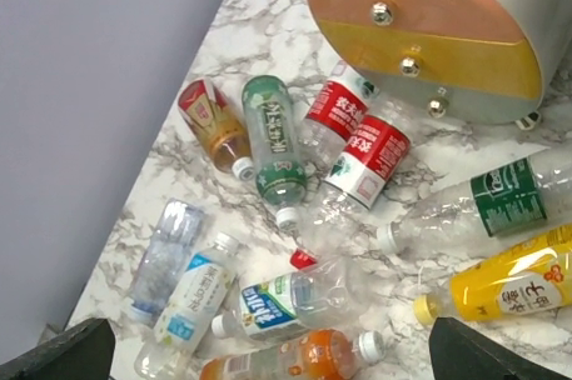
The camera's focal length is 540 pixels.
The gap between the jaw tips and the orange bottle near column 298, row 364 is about 430 mm.
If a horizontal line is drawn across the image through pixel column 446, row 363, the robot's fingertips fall above it.
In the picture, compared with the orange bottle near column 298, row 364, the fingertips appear higher.
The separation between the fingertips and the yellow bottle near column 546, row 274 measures 386 mm.
